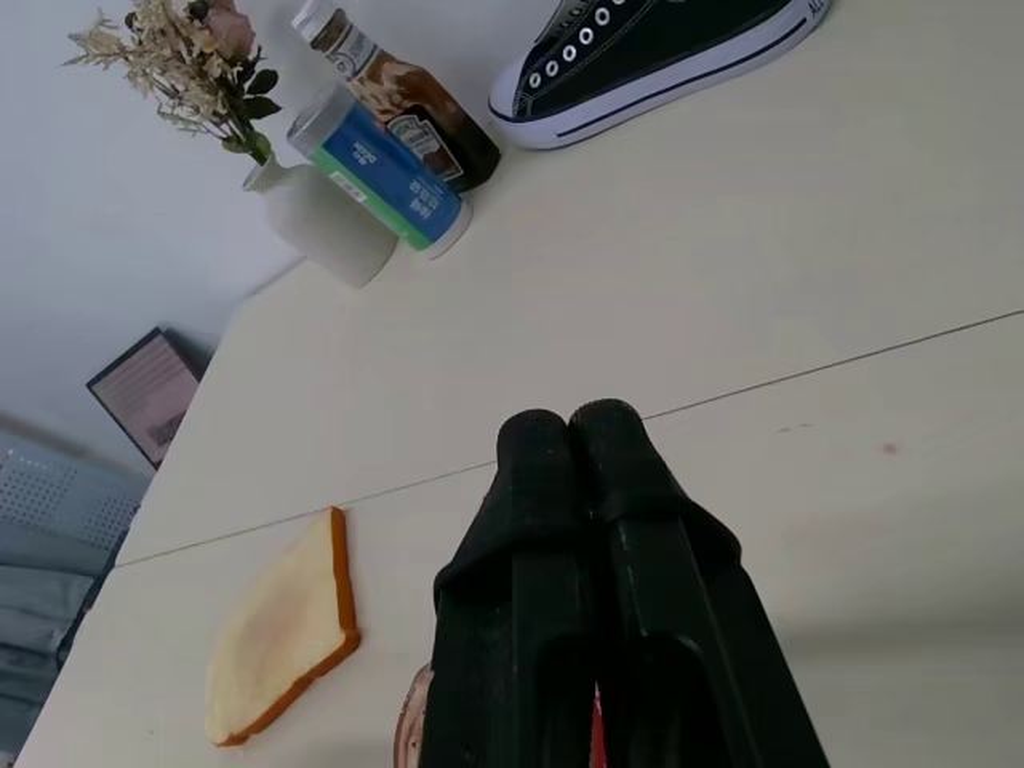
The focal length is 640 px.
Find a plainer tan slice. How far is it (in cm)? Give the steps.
Pixel: (280, 631)
Opposite edges: (205, 726), (350, 567)
Apparent size = √((350 − 205)² + (726 − 567)²) = 215 px
True size ≈ 13.7 cm
Distance = focal length × true size / apparent size = 640 × 13.7 / 215 = 40.8 cm
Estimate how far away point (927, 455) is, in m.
0.210
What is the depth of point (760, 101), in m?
0.364
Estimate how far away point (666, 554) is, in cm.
6.3
